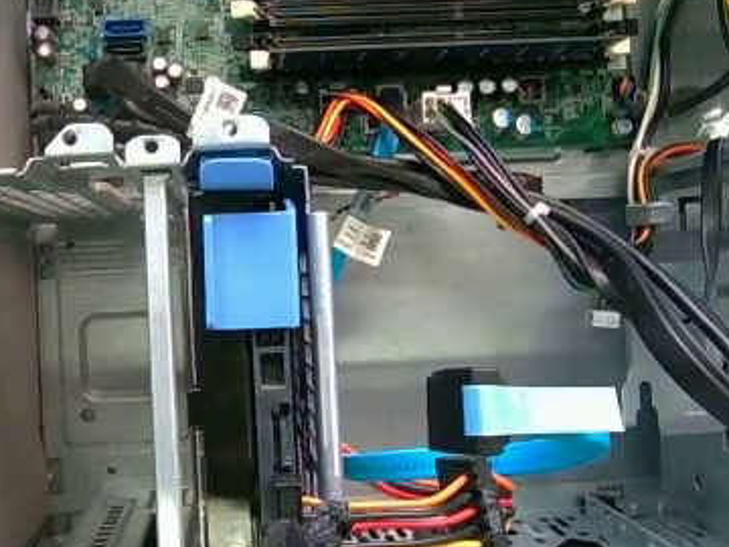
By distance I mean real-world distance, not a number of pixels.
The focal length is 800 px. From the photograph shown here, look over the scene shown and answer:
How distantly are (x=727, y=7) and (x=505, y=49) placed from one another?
89 mm

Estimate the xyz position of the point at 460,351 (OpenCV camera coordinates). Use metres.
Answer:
(0.039, 0.032, 0.348)

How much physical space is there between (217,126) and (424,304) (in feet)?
0.609

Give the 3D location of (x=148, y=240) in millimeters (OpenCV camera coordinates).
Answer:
(-49, -8, 177)

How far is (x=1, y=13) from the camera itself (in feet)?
0.863

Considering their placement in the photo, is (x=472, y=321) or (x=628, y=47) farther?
(x=472, y=321)

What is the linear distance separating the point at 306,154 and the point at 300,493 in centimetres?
11.2

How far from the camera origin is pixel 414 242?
1.133 ft

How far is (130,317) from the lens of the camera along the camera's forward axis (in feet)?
1.054

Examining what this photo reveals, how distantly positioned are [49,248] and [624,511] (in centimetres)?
26.1

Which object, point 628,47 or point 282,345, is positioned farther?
point 628,47

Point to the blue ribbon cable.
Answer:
(537, 410)

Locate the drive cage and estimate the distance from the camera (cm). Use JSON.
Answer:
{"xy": [102, 353], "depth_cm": 31.9}

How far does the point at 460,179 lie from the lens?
0.903ft

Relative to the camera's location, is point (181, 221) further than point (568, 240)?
No

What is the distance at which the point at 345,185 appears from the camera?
0.270m

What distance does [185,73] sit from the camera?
311 millimetres

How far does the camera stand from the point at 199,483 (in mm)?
180

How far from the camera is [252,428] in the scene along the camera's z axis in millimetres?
183

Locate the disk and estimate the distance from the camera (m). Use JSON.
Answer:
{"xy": [288, 414], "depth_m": 0.186}
